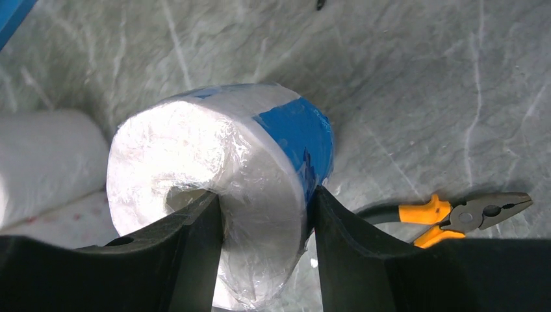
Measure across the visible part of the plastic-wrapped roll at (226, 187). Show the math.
Actual span ~ 9.9 cm
Edges: (111, 146), (306, 217)
Span in the image = sqrt((306 - 111)**2 + (217 - 146)**2) = 208 px
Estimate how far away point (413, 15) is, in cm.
19.5
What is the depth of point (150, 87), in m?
0.28
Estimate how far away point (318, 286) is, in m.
0.28
